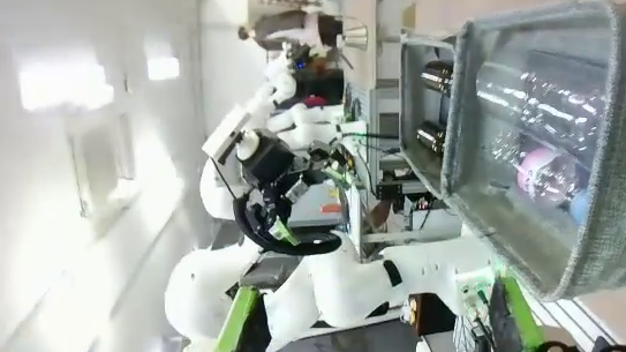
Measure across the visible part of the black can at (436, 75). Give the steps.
Real size ≈ 4.8 cm
Opposite edges: (433, 89), (441, 61)
Apparent size = √((441 - 433)² + (89 - 61)²) = 29 px
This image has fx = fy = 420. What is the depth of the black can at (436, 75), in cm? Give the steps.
Depth = focal length · real size / apparent size = 420 · 4.8 / 29 = 69.5 cm
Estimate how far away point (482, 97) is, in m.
0.49
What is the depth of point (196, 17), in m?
4.79
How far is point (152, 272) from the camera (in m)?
3.14
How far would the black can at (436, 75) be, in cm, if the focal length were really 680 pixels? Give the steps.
Depth = focal length · real size / apparent size = 680 · 4.8 / 29 = 112.6 cm
